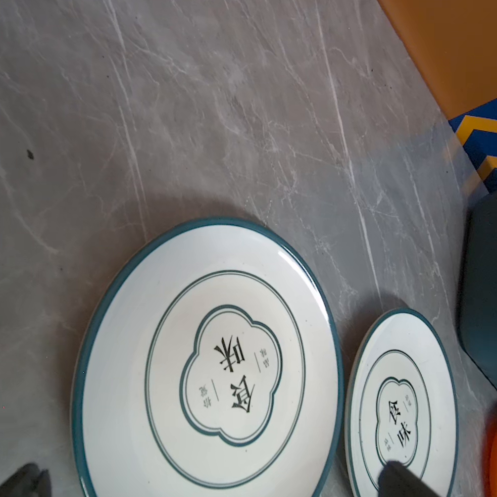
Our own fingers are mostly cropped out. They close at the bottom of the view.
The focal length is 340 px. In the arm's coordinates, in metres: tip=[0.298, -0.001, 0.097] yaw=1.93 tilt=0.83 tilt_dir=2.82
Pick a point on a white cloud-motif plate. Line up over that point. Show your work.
White cloud-motif plate: at (209, 377)
Spot straight below the gripper: (115, 429)
Offset right in the image: about 0.056 m
Offset up in the image: about 0.018 m
Image right, in the arm's axes = (cos(yaw), sin(yaw)) = (cos(1.93), sin(1.93)) = (-0.352, 0.936)
Image up, in the arm's axes = (-sin(yaw), cos(yaw)) = (-0.936, -0.352)
Move = offset right * image right + offset up * image up = 0.056 * (-0.352, 0.936) + 0.018 * (-0.936, -0.352) = (-0.037, 0.046) m
Goal = tip + move = (0.298, -0.001) + (-0.037, 0.046) = (0.261, 0.045) m
Length of the move = sqrt((-0.037)^2 + 0.046^2) = 0.059 m
Already lined up (within 0.02 m)? 0.059 >= 0.02, so no
